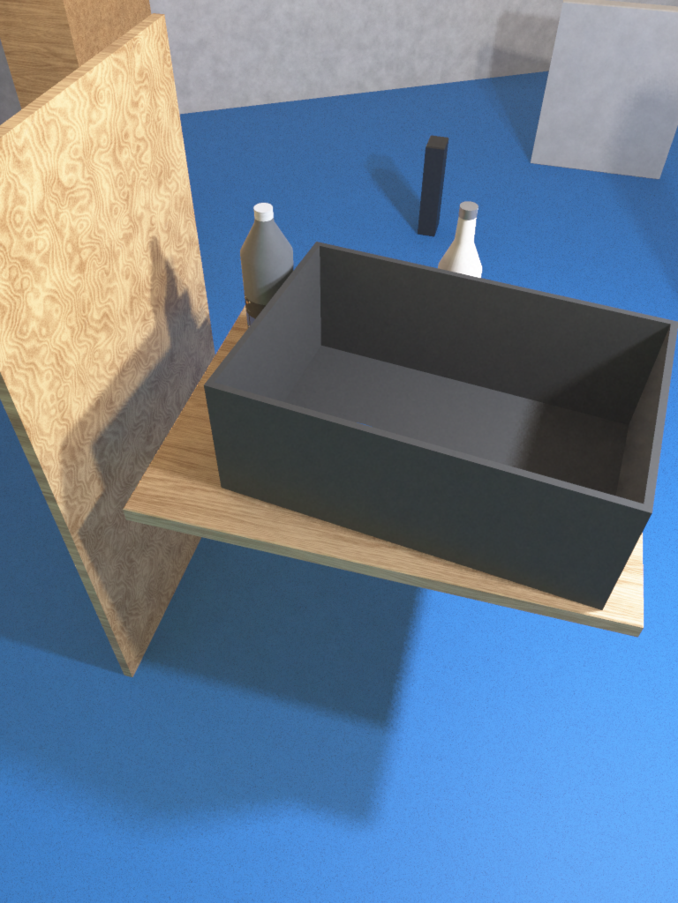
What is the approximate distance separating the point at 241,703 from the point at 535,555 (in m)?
0.844

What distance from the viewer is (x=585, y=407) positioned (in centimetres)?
129.1

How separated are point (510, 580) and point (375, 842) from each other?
66.7cm

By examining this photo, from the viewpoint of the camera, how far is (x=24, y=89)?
6.573 feet

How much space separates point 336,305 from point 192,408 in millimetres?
319

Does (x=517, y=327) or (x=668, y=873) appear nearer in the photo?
(x=517, y=327)

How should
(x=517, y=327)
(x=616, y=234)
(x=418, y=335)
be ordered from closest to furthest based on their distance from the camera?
(x=517, y=327)
(x=418, y=335)
(x=616, y=234)

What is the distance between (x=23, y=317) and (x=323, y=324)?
55.8cm

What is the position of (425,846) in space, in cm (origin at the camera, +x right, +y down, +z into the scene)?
(16.2, 74.3, 139.0)

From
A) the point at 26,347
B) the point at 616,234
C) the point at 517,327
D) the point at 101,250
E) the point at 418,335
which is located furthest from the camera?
the point at 616,234

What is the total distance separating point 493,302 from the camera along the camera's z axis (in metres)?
1.214

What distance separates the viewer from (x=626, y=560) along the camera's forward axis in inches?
37.21

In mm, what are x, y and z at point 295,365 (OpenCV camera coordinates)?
(-78, -154, 1319)

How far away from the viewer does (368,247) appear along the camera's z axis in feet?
9.205

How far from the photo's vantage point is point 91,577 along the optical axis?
133.5 cm

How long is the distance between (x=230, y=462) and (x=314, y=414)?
0.204m

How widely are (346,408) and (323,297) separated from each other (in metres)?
0.211

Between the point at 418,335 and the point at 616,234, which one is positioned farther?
the point at 616,234

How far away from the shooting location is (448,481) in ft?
3.178

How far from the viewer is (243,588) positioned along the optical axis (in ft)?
5.815

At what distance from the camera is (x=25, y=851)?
54.31 inches

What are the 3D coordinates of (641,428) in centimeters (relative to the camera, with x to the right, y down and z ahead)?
(45.3, -3.5, 110.7)
